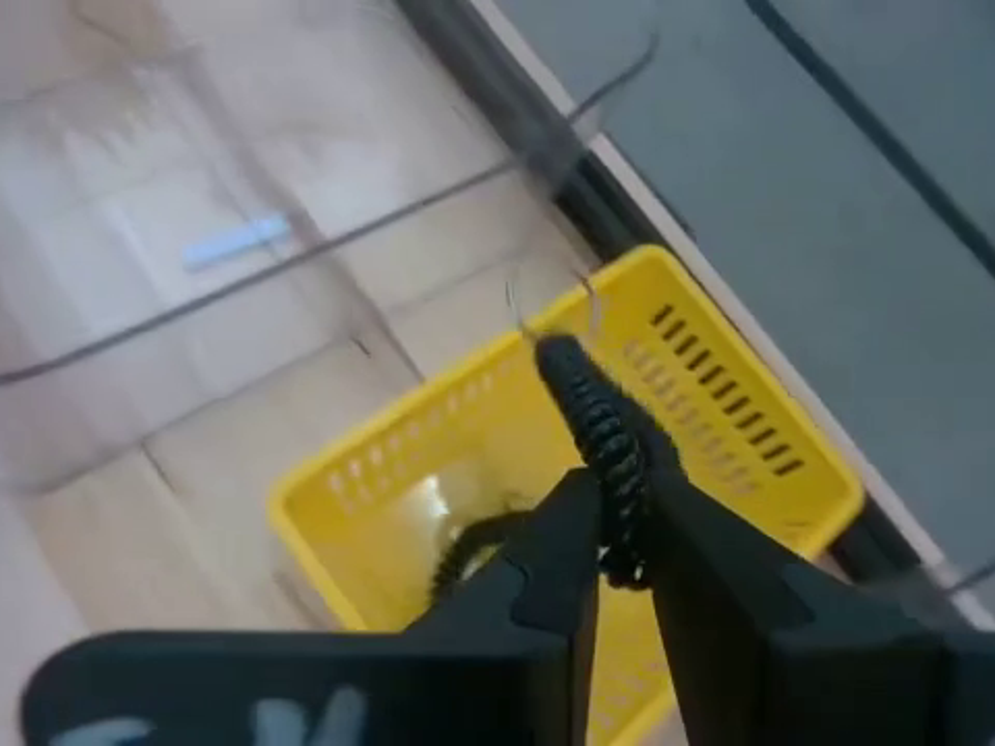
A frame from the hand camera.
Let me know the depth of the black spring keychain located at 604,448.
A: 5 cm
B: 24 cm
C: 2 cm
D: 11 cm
D
